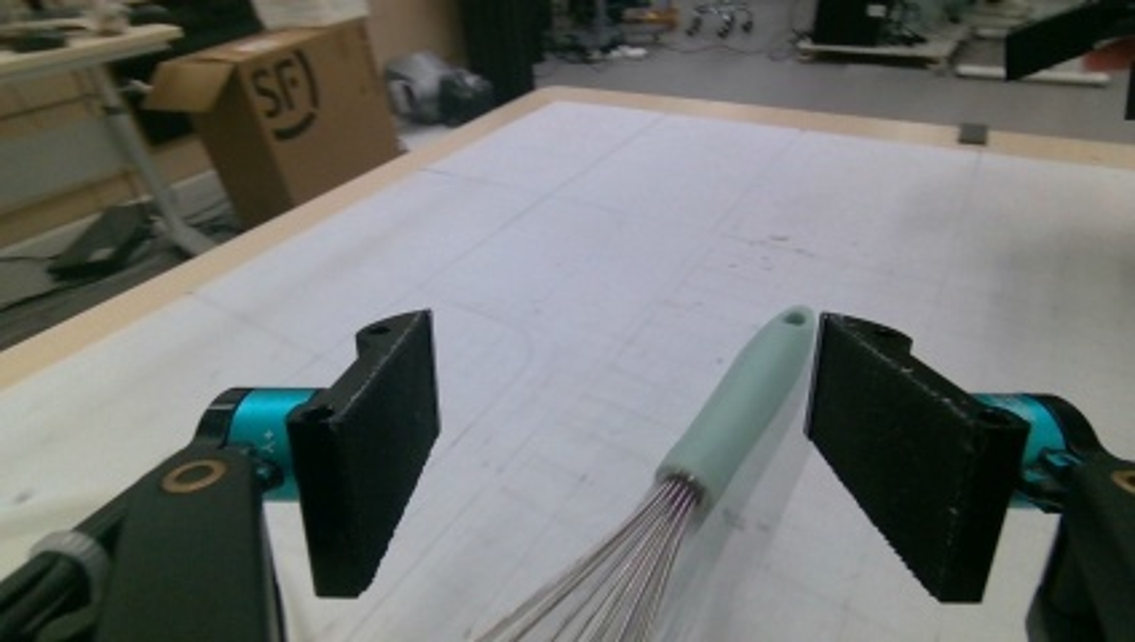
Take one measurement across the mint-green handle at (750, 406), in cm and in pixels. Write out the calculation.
Actual size ≈ 2.3 cm
Edge pixels: (720, 385), (770, 420)
Apparent size = √((770 − 720)² + (420 − 385)²) = 61 px
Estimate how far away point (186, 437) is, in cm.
25.8
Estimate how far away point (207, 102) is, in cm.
143.2
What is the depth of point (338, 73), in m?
1.75
